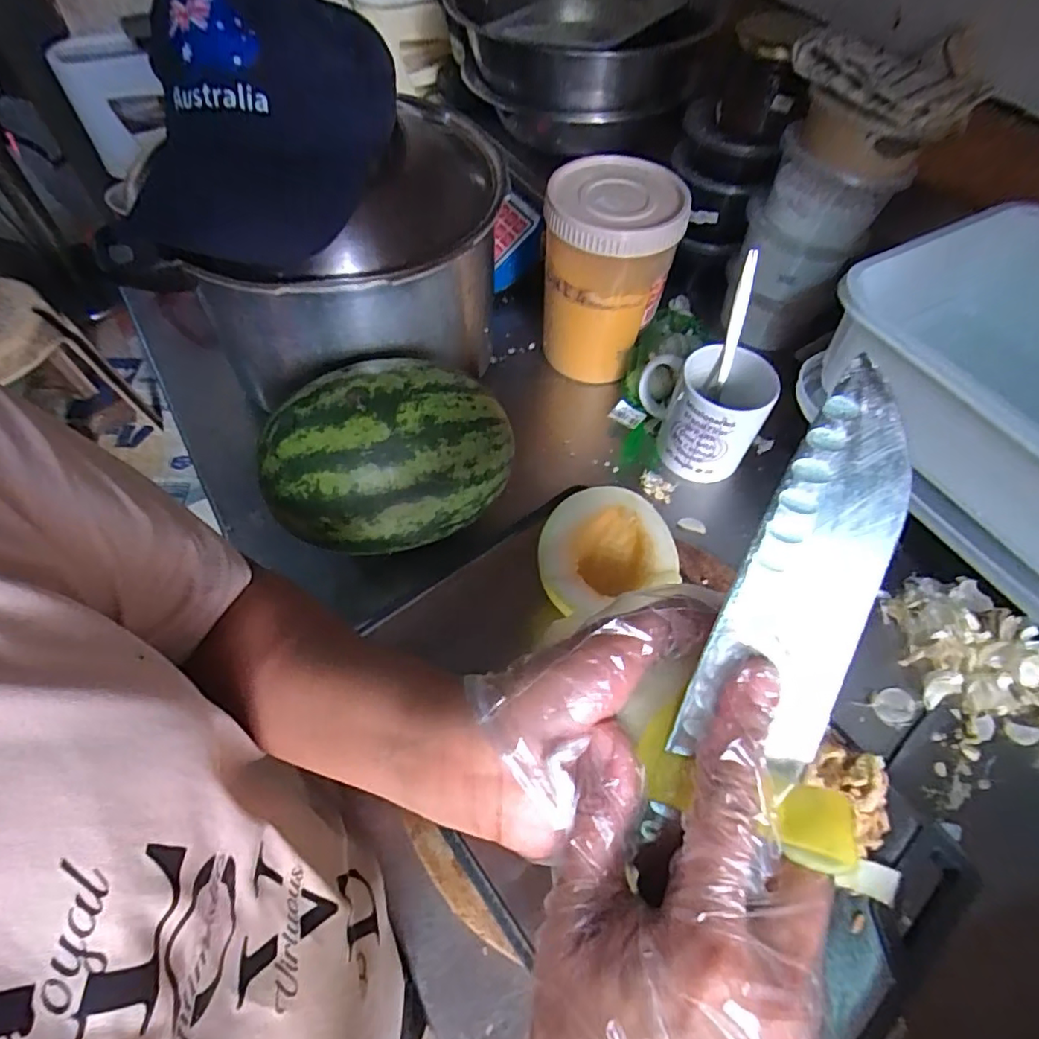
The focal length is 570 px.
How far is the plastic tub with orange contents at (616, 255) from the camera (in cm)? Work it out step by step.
Edge pixels: (610, 155), (610, 384)
True size ≈ 22.2 cm
Size in pixels = 384 − 155 = 229 px
Distance from the camera = focal length × true size / size in pixels = 570 × 22.2 / 229 = 55.3 cm
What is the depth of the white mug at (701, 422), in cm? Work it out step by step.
Edge pixels: (638, 395), (780, 395)
True size ≈ 12.9 cm
Size in pixels = 780 − 638 = 142 px
Distance from the camera = focal length × true size / size in pixels = 570 × 12.9 / 142 = 51.8 cm
